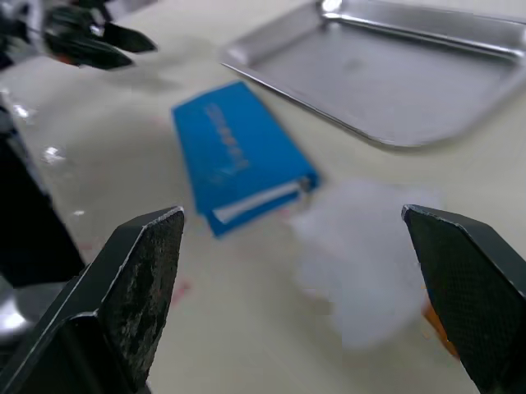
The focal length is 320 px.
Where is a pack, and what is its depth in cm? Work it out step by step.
Location: (239, 151)
Endpoints: (187, 175), (285, 132)
Apparent size = sqrt((285 - 187)^2 + (175 - 132)^2) = 107 px
True size ≈ 8.3 cm
Distance = focal length * true size / apparent size = 320 * 8.3 / 107 = 24.8 cm
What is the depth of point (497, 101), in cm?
22.2
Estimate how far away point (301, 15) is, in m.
0.421
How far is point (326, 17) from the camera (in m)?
0.431
